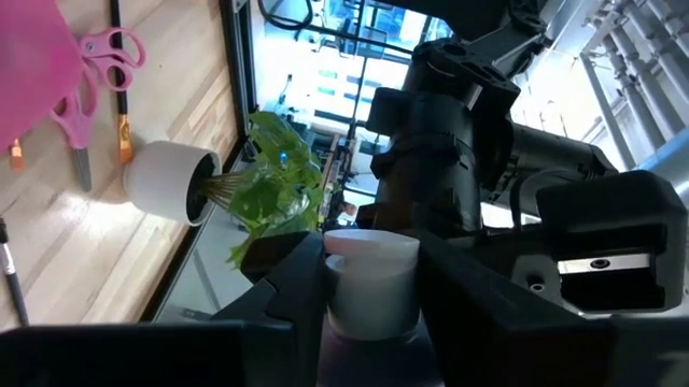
The distance from the camera to pixel (251, 51) comes out to 2.1 ft.
The picture puts pixel (371, 16) at a depth of 14.4 ft.
The camera sees pixel (663, 110) at a depth of 7.4 ft.
From where the picture was taken, the plant located at (270, 183) is about 1.3 ft away.
From the viewpoint of this photo, pixel (57, 229) is 1.1 ft away.
Between pixel (579, 105) and pixel (359, 170), the one that comes first in depth is pixel (579, 105).
